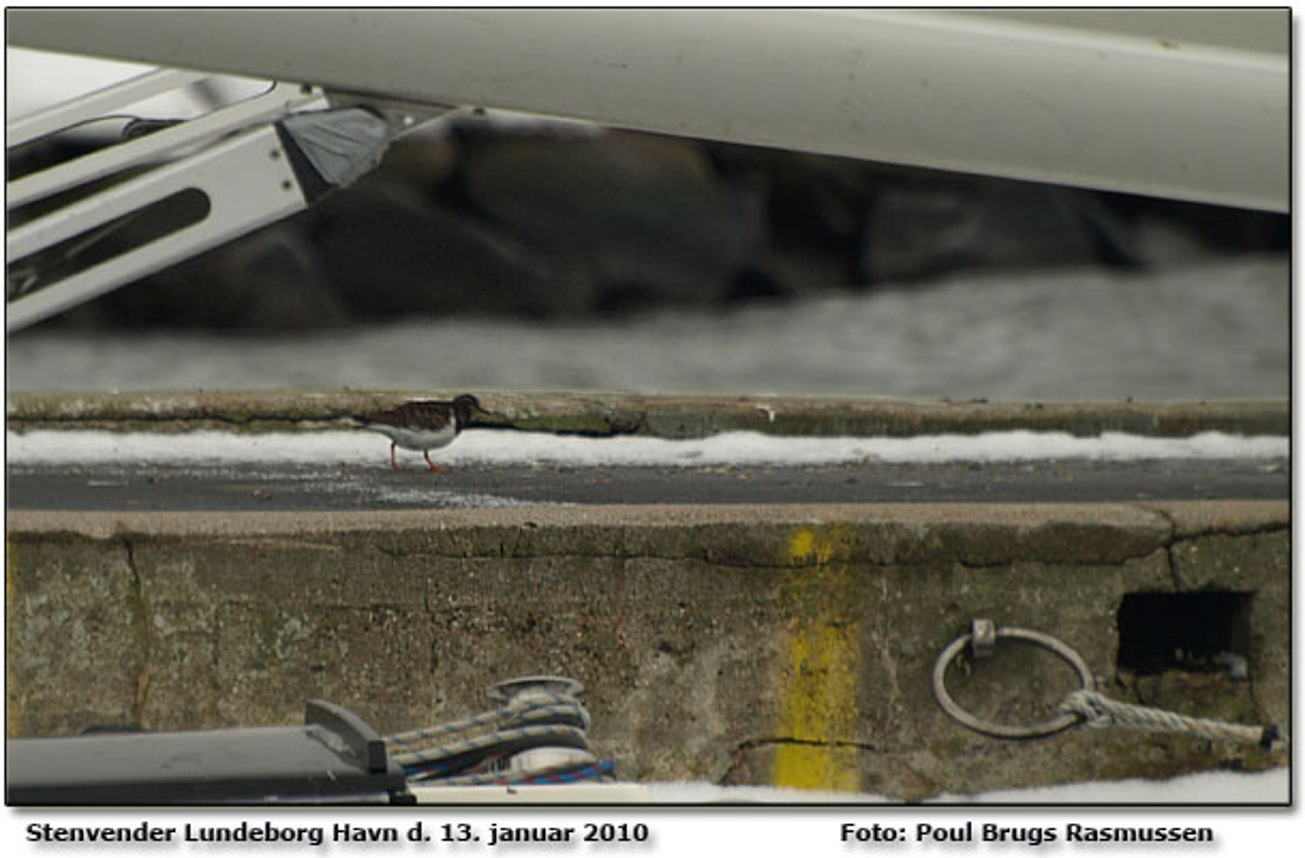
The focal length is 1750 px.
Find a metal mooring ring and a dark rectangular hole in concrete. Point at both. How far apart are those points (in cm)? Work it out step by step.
Metal mooring ring: at (1002, 726), depth ≈ 302.9 cm
Dark rectangular hole in concrete: at (1184, 632), depth ≈ 316.4 cm
Offset in the image plane ≈ 38.4 cm
Depth offset = 316.4 − 302.9 = 13.5 cm
Distance = √(offset in the image plane² + depth offset²) = √(38.4² + 13.5²) = 40.7 cm
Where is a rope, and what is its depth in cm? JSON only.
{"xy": [1160, 719], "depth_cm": 280.7}
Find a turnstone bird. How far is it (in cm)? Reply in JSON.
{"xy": [422, 424], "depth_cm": 287.8}
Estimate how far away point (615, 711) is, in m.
2.938
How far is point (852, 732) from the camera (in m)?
2.998
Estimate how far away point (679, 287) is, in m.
3.585
